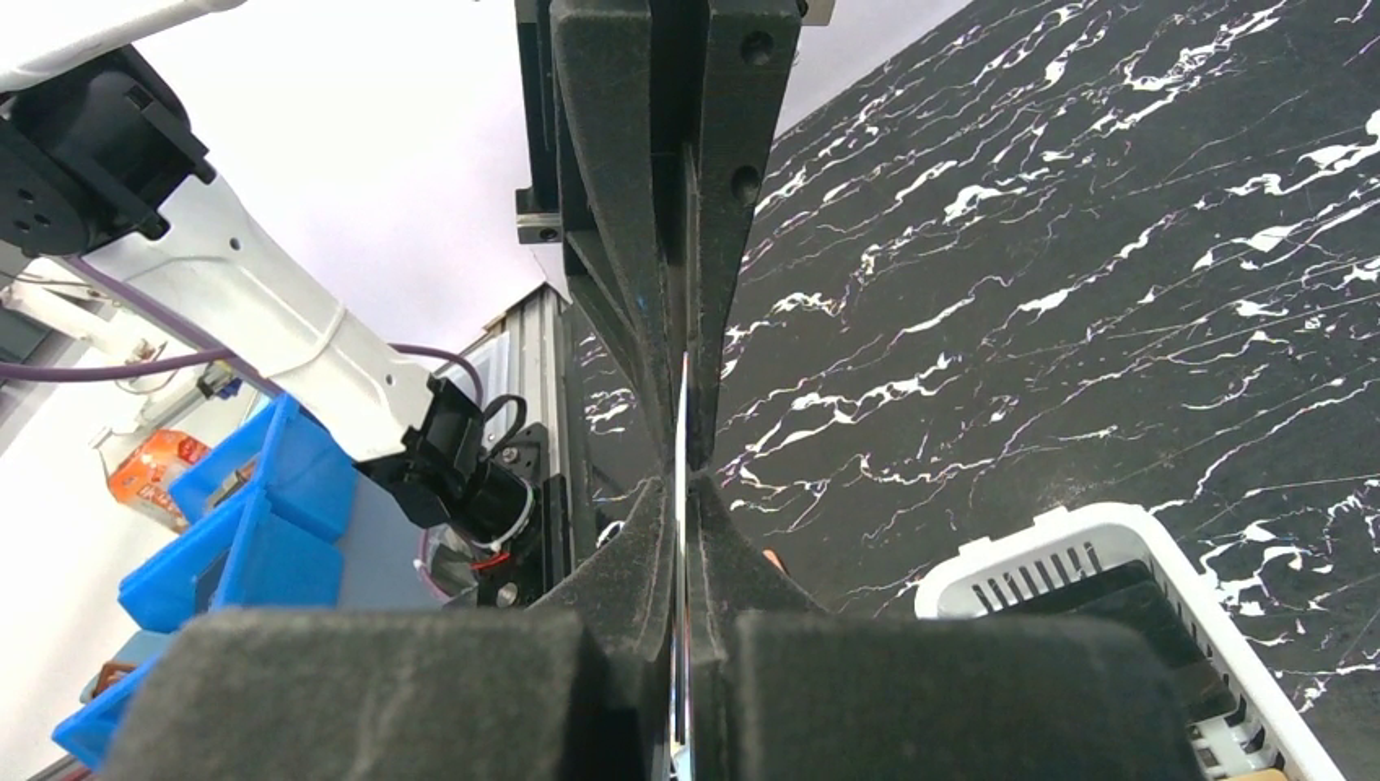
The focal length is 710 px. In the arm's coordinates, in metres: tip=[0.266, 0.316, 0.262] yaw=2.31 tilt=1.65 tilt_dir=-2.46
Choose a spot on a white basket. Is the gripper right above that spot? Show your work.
White basket: at (1084, 541)
Spot straight below the gripper: below the image
Offset right in the image ≈ 0.076 m
Offset up in the image ≈ 0.078 m
Image right, in the arm's axes = (cos(yaw), sin(yaw)) = (cos(2.31), sin(2.31)) = (-0.674, 0.739)
Image up, in the arm's axes = (-sin(yaw), cos(yaw)) = (-0.739, -0.674)
Move = offset right · image right + offset up · image up = 0.076 · (-0.674, 0.739) + 0.078 · (-0.739, -0.674) = (-0.109, 0.004) m
Target = tip + move = (0.266, 0.316) + (-0.109, 0.004) = (0.157, 0.320) m
Length of the move = √((-0.109)² + 0.004²) = 0.109 m
Lined up (within 0.02 m)? 0.109 ≥ 0.02, so no
